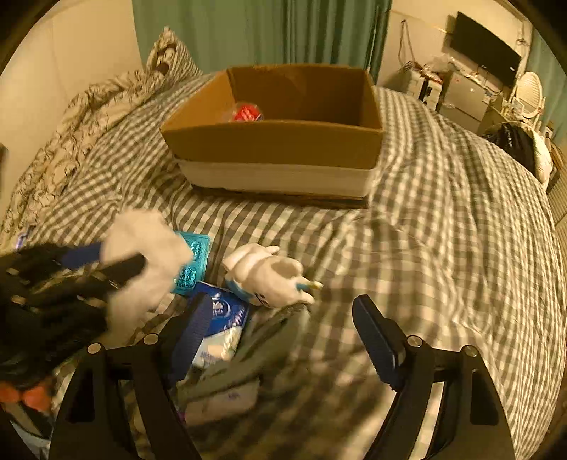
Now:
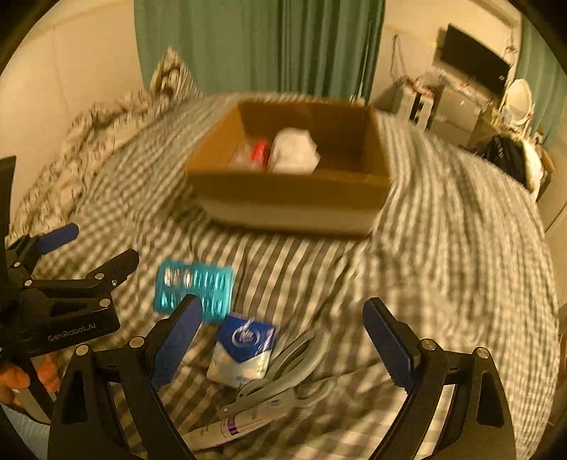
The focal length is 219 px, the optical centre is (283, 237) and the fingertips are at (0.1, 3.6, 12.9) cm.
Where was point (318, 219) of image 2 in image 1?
[303, 180]
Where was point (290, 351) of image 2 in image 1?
[263, 331]
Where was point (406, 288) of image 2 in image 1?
[405, 261]
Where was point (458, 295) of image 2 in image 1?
[464, 278]
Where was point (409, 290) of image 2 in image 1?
[409, 264]
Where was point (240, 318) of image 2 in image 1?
[212, 288]
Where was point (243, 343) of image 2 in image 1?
[213, 315]
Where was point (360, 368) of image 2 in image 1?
[341, 355]
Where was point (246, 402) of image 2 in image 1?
[207, 388]
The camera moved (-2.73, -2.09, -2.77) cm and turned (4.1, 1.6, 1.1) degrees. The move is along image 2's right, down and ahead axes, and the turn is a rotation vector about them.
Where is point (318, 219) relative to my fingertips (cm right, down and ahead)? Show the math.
Same point in image 1: (303, 180)
Lens distortion: small
Corrected for the turn = (303, 180) rotated by (-4.1, -1.6, -1.1) degrees = (296, 196)
Parallax in y = 196 - 219 = -23 px
Pixels from centre = 196 - 237 = -41 px
Depth = (focal length * move down - pixels from centre * move ahead) / parallax = (219 * (-2.09) - (-41) * (-2.77)) / (-23) = (-457.71 - 113.57) / (-23) = -571.28 / (-23) = 24.8 cm
Right of the camera = (x - centre x) * depth / focal length = (318 - 283) * 24.8 / 219 = 4.0 cm
Down from the camera = (y - centre y) * depth / focal length = (219 - 237) * 24.8 / 219 = -2.0 cm
From the fingertips = (right, down, depth) - fingertips = (4.0, -2.0, 24.8) - (0.1, 3.6, 12.9) = (3.9, -5.6, 11.9) cm
Is that point where the fingertips would close? no
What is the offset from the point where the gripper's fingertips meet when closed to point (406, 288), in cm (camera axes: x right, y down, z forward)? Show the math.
Same point in image 1: (405, 261)
Lens distortion: too large to triangulate
Depth by eye ~ 18.8 cm
Right of the camera ~ 12.2 cm
Down from the camera ~ 5.0 cm
From the fingertips = (right, down, depth) - fingertips = (12.2, 5.0, 18.8) - (0.1, 3.6, 12.9) = (12.1, 1.4, 5.9) cm
Is that point where the fingertips would close? no
